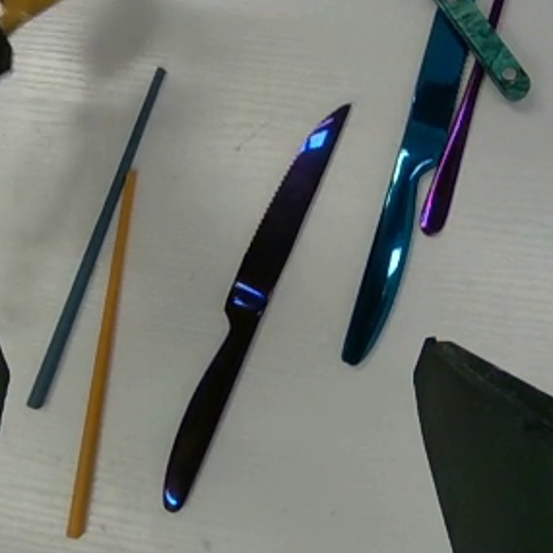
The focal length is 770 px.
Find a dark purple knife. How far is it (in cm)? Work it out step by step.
Location: (251, 301)
Edge pixels: (163, 503), (324, 118)
Size in the image = √((324 − 163)² + (503 − 118)²) = 417 px
Actual size ≈ 20.3 cm
Depth = focal length × actual size / size in the image = 770 × 20.3 / 417 = 37.5 cm
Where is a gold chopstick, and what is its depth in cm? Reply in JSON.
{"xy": [99, 352], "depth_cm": 38.7}
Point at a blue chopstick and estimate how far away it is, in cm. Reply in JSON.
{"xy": [99, 235], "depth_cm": 39.1}
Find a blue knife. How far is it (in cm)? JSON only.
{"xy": [406, 175], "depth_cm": 35.9}
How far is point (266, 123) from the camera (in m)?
0.378
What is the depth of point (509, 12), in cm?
35.6
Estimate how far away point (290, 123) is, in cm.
37.6
